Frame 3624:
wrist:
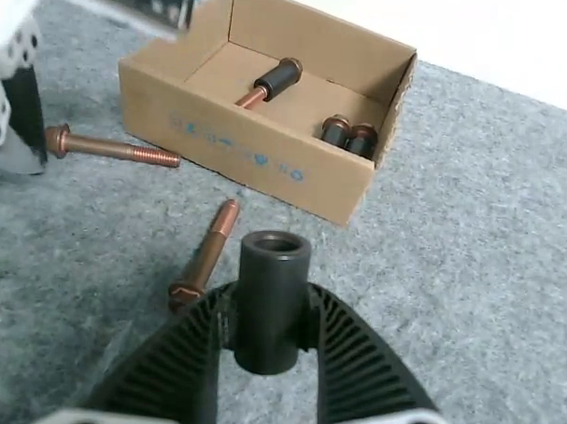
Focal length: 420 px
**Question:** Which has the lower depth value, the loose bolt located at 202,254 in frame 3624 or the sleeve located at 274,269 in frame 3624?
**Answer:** The sleeve is the nearer one.

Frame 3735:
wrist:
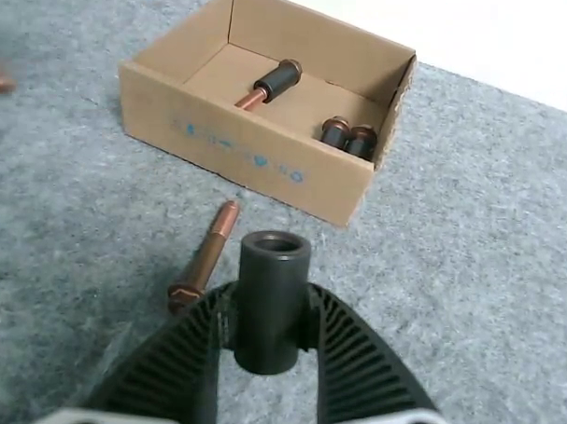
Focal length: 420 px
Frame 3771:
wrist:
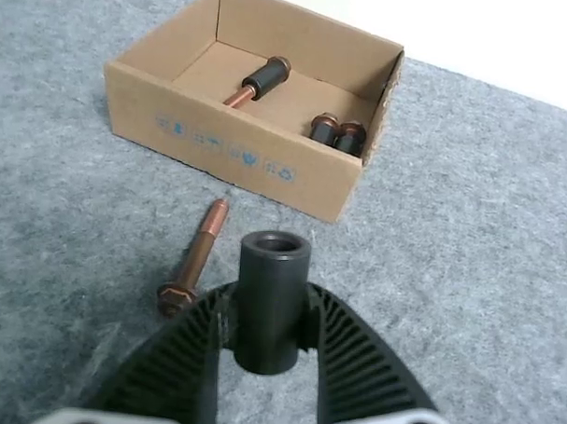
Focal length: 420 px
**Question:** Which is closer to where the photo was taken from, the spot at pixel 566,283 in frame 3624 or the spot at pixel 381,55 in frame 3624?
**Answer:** The spot at pixel 566,283 in frame 3624.

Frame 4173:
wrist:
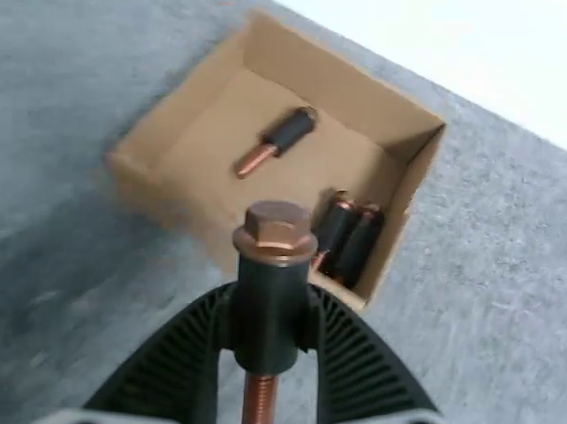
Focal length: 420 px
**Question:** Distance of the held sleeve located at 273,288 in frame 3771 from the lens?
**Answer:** I'd estimate 0.114 m.

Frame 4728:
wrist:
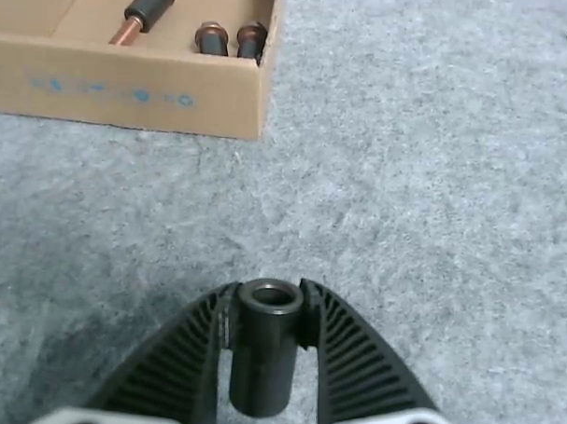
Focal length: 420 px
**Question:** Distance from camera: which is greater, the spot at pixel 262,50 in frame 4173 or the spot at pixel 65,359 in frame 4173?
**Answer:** The spot at pixel 262,50 in frame 4173 is more distant.

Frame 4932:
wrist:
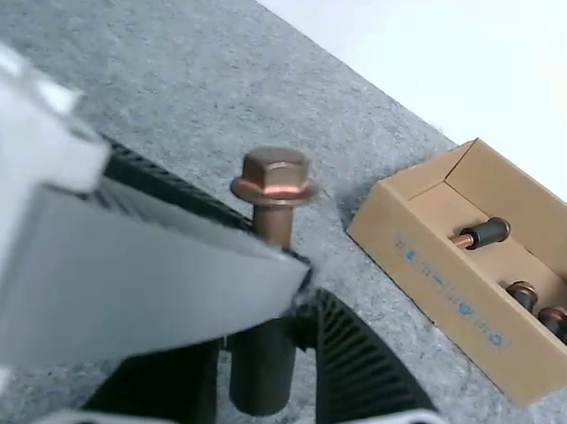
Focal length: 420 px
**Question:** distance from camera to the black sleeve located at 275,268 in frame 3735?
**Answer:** 0.113 m, roughly.

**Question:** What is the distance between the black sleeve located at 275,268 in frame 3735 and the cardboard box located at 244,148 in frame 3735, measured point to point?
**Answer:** Around 0.136 m.

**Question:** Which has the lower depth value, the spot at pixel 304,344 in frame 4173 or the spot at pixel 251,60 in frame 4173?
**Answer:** The spot at pixel 304,344 in frame 4173, by the look of it.

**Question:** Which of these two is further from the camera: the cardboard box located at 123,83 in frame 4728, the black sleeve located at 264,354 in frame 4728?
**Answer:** the cardboard box

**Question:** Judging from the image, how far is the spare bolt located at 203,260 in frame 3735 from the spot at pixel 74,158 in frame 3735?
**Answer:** Just about 0.106 m.

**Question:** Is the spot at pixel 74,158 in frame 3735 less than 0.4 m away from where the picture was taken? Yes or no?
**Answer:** Yes

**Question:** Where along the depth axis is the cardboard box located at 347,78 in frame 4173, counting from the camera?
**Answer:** Roughly 0.299 m from the viewpoint.

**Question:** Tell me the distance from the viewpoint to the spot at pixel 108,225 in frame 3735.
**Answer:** Looks like 0.224 m.

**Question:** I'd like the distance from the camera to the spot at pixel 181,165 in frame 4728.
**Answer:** Roughly 0.227 m from the viewpoint.

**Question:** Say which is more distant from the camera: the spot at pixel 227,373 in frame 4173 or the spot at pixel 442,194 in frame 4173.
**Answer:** It's the spot at pixel 442,194 in frame 4173.

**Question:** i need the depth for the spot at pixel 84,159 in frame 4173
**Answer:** The camera is 0.273 m from the spot at pixel 84,159 in frame 4173.

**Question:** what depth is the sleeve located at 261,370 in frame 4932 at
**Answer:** Around 0.117 m.

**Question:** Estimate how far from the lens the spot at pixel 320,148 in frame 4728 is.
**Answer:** Its depth is about 0.236 m.

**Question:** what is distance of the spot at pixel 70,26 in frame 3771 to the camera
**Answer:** 0.337 m from the camera.

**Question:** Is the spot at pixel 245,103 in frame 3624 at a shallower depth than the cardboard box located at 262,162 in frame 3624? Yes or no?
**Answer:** No

